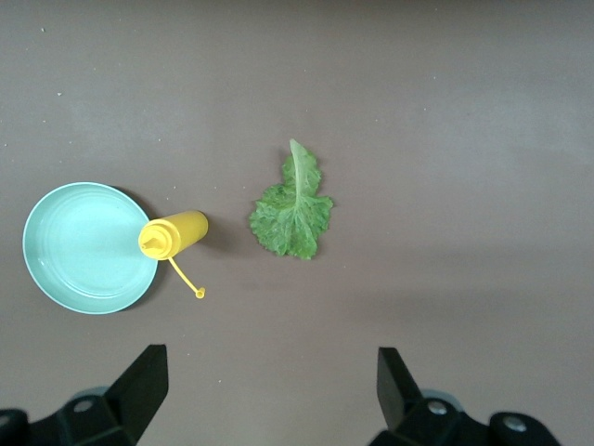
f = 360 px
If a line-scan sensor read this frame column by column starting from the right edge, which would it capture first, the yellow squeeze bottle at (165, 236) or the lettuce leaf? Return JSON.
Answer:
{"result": "the lettuce leaf"}
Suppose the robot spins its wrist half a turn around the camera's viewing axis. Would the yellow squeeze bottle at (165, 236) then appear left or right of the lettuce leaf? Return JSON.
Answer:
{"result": "right"}
